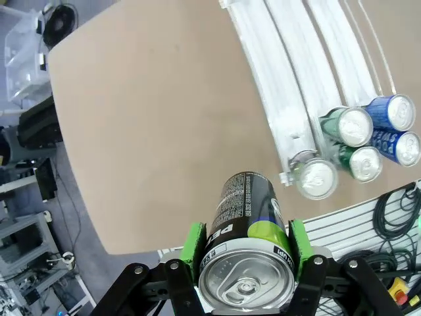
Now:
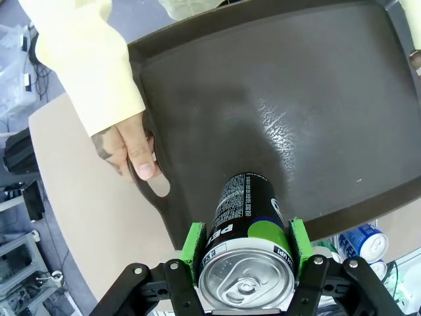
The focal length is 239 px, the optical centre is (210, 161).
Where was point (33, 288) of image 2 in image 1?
[43, 272]
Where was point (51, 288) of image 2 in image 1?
[61, 271]
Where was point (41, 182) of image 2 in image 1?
[54, 159]
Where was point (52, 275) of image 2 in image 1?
[62, 256]
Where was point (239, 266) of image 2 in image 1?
moved
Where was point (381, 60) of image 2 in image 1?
out of view
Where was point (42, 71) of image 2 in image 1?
hidden
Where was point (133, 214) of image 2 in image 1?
[148, 123]
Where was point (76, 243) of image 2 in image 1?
[85, 171]
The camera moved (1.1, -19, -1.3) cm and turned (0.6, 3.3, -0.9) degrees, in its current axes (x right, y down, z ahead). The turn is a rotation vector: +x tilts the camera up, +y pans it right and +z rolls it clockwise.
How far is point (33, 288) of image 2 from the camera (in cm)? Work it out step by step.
In image 1: (43, 272)
Lens distortion: too large to triangulate
Depth by eye ≈ 164.2 cm
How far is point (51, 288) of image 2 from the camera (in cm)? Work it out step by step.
In image 1: (61, 271)
Lens distortion: too large to triangulate
Depth by eye ≈ 167.1 cm
